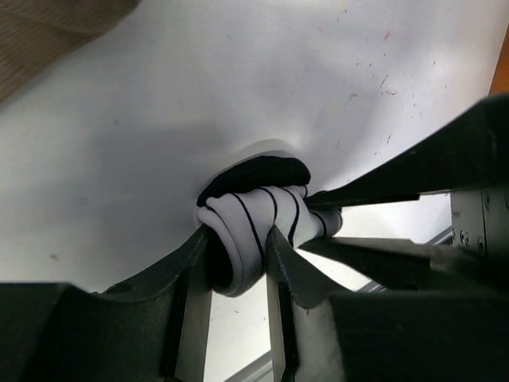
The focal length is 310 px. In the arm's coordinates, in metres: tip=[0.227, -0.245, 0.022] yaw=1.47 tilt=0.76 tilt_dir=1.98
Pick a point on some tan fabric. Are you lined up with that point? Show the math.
Tan fabric: pixel (40, 29)
Spot straight below the gripper: (222, 215)
Gap right in the picture ≈ -0.057 m
Gap up in the picture ≈ 0.087 m
Picture right, in the arm's axes = (cos(yaw), sin(yaw)) = (cos(1.47), sin(1.47)) = (0.101, 0.995)
Picture up, in the arm's axes = (-sin(yaw), cos(yaw)) = (-0.995, 0.101)
Move = gap right × picture right + gap up × picture up = -0.057 × (0.101, 0.995) + 0.087 × (-0.995, 0.101) = (-0.092, -0.048) m
New position = tip + move = (0.227, -0.245) + (-0.092, -0.048) = (0.135, -0.293) m
Length of the move = √((-0.092)² + (-0.048)²) = 0.104 m
Lined up (within 0.02 m)? 0.104 ≥ 0.02, so no
